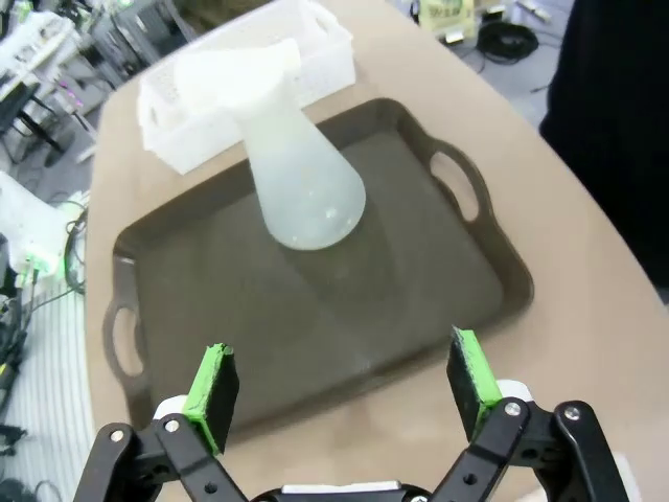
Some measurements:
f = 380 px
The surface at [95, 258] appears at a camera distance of 46.3 centimetres.
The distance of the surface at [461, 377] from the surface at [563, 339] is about 21.9 centimetres.
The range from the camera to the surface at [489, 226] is 31.0 centimetres.
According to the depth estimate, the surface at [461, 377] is 11.6 centimetres from the camera.
